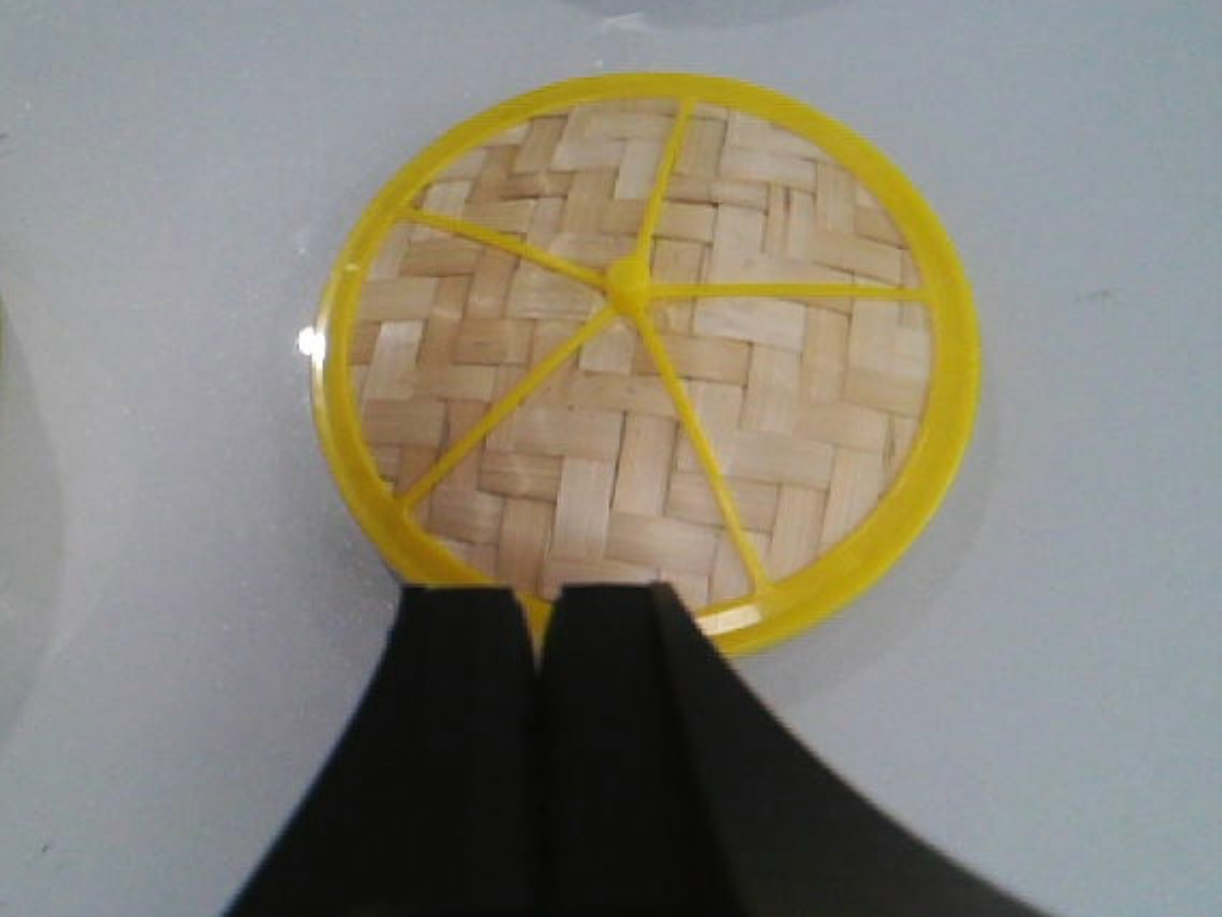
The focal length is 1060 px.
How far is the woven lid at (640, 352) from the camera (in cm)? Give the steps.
Actual span ≈ 21.5 cm
Edge pixels: (323, 311), (974, 397)
Apparent span = sqrt((974 - 323)^2 + (397 - 311)^2) = 657 px
Depth = focal length * actual span / apparent span = 1060 * 21.5 / 657 = 34.7 cm
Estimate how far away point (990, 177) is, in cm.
39.0
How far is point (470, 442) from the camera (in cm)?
33.1
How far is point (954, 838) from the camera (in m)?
0.30
